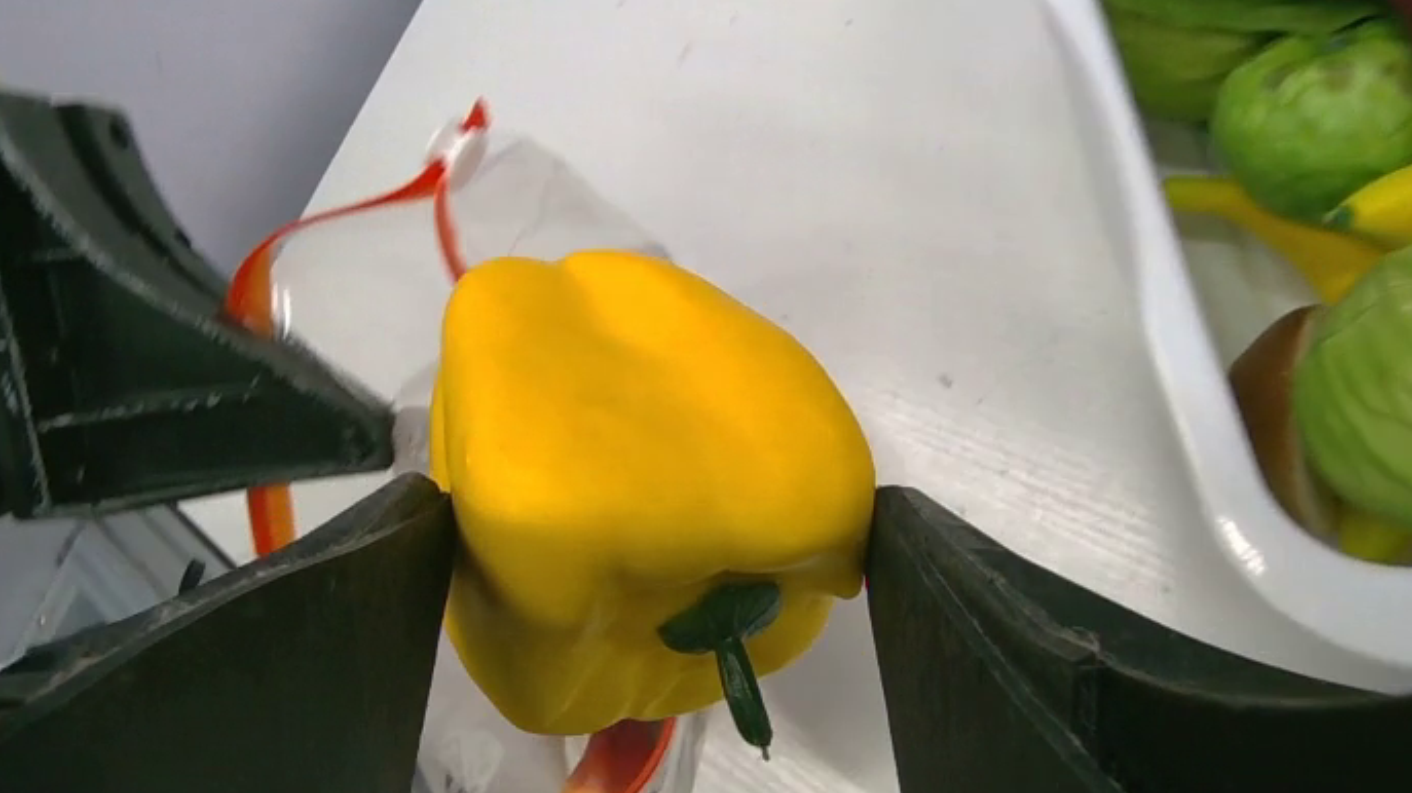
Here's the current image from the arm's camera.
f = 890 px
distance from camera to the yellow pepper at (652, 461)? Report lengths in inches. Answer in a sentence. Looking through the camera, the yellow pepper at (652, 461) is about 5 in away.
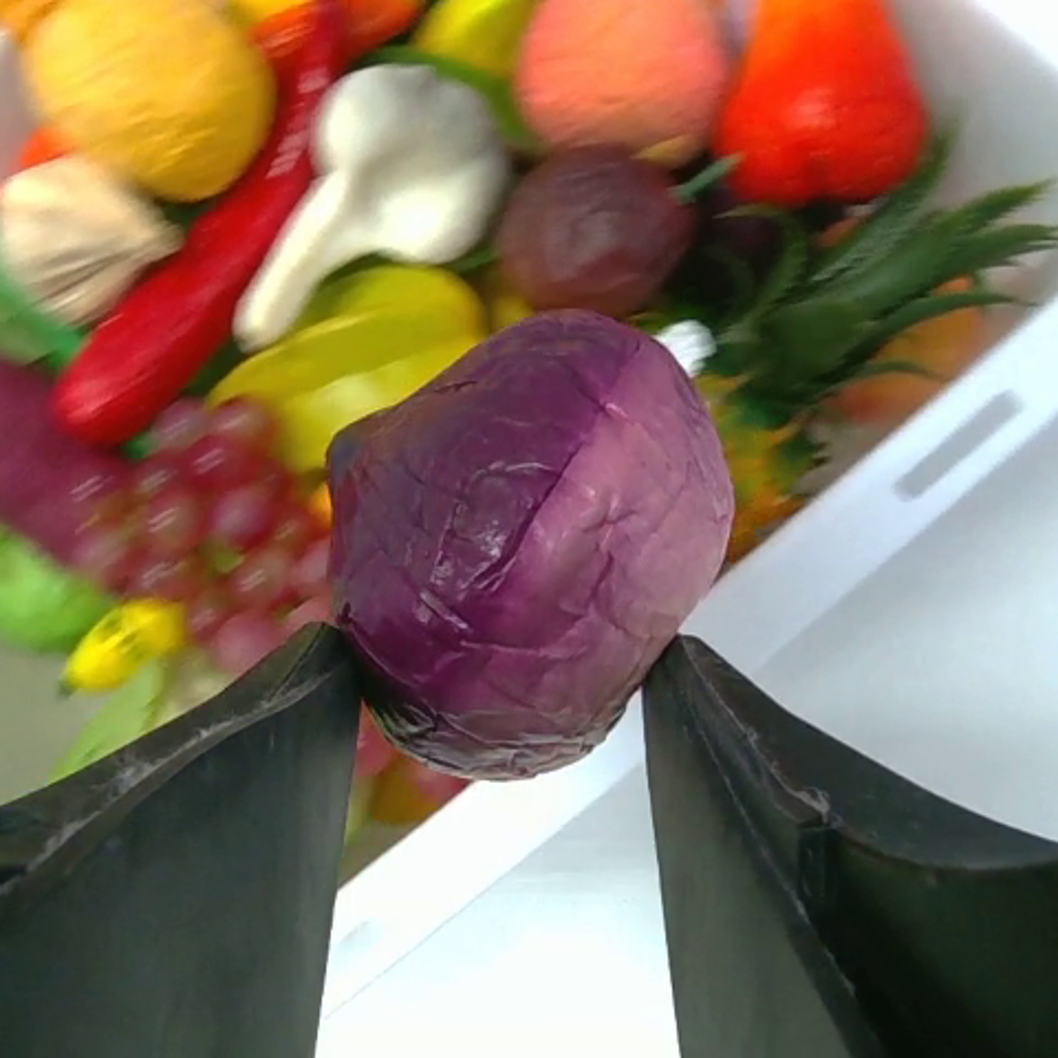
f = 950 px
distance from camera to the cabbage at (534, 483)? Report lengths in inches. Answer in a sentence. Looking through the camera, the cabbage at (534, 483) is about 5 in away.
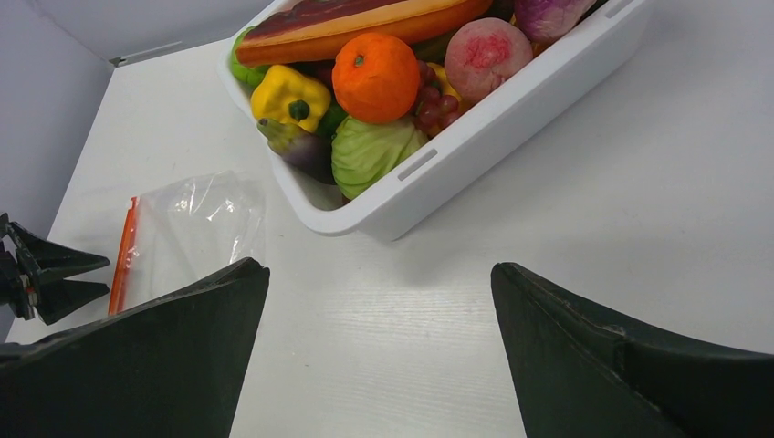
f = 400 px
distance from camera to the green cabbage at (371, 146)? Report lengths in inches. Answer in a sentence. Looking through the camera, the green cabbage at (371, 146) is about 14 in away.
